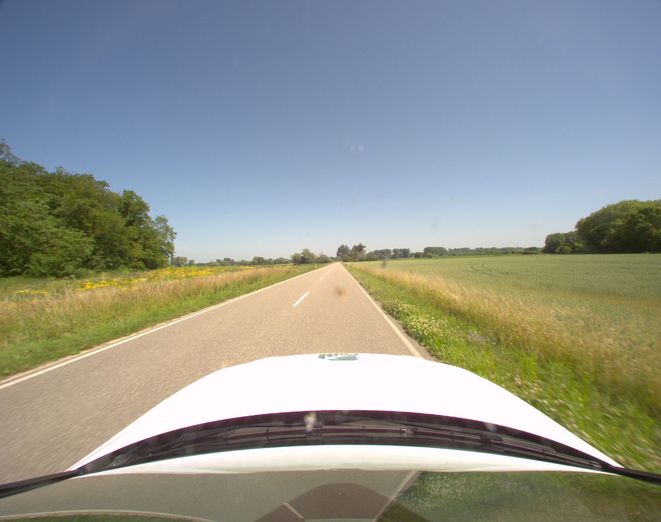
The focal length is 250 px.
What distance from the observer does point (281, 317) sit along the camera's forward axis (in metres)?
6.81

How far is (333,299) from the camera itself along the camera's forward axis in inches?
391

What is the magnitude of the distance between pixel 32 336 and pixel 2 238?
3755 cm

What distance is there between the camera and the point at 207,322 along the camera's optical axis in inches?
254

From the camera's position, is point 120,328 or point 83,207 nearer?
point 120,328

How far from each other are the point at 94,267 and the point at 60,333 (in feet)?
197

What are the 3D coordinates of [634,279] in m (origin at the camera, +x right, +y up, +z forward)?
(19.90, -1.30, 16.42)

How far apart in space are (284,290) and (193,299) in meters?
4.39

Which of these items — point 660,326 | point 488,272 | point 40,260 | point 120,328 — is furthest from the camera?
point 40,260

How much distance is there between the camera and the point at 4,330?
5553mm

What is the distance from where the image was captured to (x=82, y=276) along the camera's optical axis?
1584 inches

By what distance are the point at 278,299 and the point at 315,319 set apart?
166 inches

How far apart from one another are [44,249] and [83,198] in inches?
522

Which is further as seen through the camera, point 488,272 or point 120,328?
point 488,272

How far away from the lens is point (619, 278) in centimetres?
1726

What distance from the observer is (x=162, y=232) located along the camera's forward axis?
234ft

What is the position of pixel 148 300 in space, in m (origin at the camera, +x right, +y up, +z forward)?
(-6.94, -1.49, 9.20)

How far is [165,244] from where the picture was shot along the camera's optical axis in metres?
71.3

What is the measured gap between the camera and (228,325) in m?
6.11

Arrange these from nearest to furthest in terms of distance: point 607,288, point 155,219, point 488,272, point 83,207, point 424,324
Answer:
point 424,324 → point 607,288 → point 488,272 → point 83,207 → point 155,219

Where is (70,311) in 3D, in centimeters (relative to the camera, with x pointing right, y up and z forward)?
(-814, -157, 760)

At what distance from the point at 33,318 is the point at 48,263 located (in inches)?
1523

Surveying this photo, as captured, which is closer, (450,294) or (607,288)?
(450,294)
